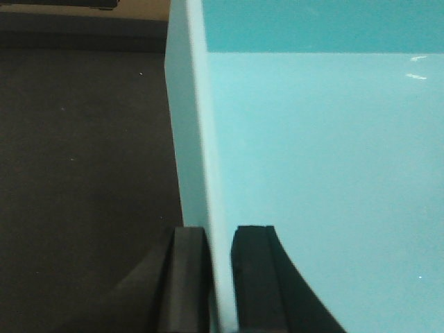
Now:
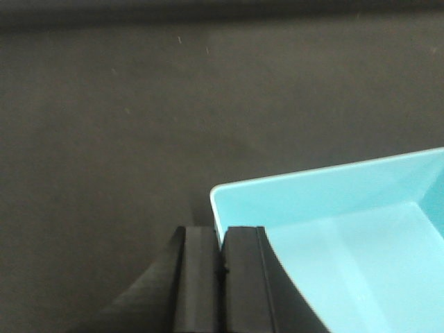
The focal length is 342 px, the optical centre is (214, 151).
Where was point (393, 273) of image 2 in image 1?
out of view
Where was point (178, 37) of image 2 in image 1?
[138, 71]
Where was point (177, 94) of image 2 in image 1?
[130, 142]
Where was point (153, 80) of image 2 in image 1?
[106, 123]
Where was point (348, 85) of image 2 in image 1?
hidden
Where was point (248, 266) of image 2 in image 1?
on the gripper
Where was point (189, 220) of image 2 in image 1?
hidden
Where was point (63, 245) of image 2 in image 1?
out of view
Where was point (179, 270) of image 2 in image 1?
on the gripper
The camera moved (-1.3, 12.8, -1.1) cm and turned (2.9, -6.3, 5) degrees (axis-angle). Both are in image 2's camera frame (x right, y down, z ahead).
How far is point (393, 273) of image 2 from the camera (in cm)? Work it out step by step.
Same point in image 1: out of view, so can't triangulate
Depth ≈ 40.3 cm
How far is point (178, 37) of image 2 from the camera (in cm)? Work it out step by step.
Same point in image 1: (138, 71)
Lens distortion: small
Without the rotation = (138, 71) rotated by (-2.9, 6.3, -5) degrees = (171, 95)
Shift in y = 95 - 37 = 58 px
Pixels from centre = 95 - 151 = -56 px
Depth = (focal length * move down - pixels from centre * move ahead) / shift = (342 * 12.8 - (-56) * (-1.1)) / 58 = (4377.6 - 61.6) / 58 = 4316 / 58 = 74.4 cm
